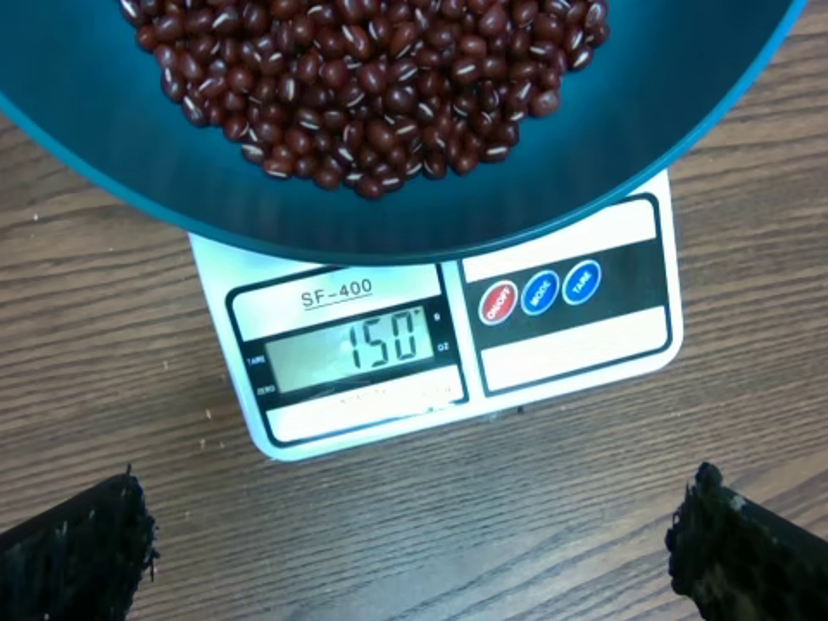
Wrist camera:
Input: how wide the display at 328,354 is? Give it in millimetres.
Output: Close to 17 millimetres.
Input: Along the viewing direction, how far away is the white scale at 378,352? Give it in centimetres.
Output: Around 18.4 centimetres.
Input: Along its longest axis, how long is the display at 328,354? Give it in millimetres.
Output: Around 52 millimetres long.
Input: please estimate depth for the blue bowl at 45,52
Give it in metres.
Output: 0.108 metres, roughly.
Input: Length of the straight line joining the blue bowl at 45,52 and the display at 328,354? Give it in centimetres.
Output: About 10.7 centimetres, straight-line.
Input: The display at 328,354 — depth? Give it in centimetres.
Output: Somewhere near 18.3 centimetres.
